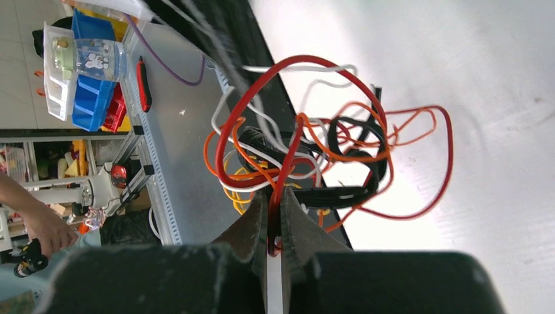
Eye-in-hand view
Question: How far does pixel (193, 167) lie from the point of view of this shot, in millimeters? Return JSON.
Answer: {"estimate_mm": 632}

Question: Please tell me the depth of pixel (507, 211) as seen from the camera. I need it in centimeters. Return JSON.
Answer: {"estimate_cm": 25.5}

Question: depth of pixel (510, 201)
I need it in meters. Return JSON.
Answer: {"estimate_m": 0.253}

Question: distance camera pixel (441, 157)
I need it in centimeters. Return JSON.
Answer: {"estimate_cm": 28.9}

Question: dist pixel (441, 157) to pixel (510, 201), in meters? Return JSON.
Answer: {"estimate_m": 0.069}

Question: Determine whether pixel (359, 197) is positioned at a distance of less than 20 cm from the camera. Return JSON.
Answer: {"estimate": true}

